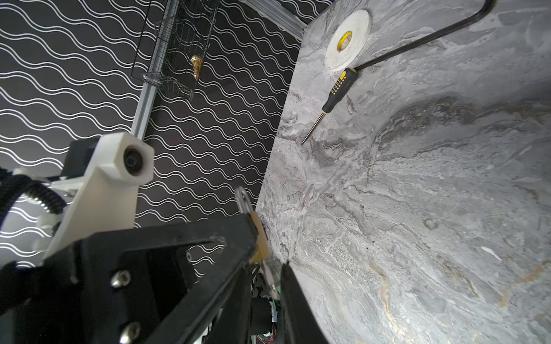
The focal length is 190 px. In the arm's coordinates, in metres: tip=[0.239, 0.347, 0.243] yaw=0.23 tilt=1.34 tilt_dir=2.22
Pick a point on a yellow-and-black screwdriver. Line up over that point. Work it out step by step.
Yellow-and-black screwdriver: pixel (349, 75)
Spot straight below the gripper: (263, 277)
Offset right in the picture ≈ -0.003 m
Offset up in the picture ≈ 0.339 m
Picture right, in the arm's axes = (cos(yaw), sin(yaw)) = (cos(0.23), sin(0.23)) = (0.974, 0.228)
Picture up, in the arm's axes = (-sin(yaw), cos(yaw)) = (-0.228, 0.974)
Move = offset right · picture right + offset up · picture up = -0.003 · (0.974, 0.228) + 0.339 · (-0.228, 0.974) = (-0.080, 0.330) m
Goal = tip + move = (0.239, 0.347) + (-0.080, 0.330) = (0.159, 0.677) m
Length of the move = √((-0.080)² + 0.330²) = 0.340 m
Lined up before the move (within 0.02 m)? 0.340 ≥ 0.02, so no
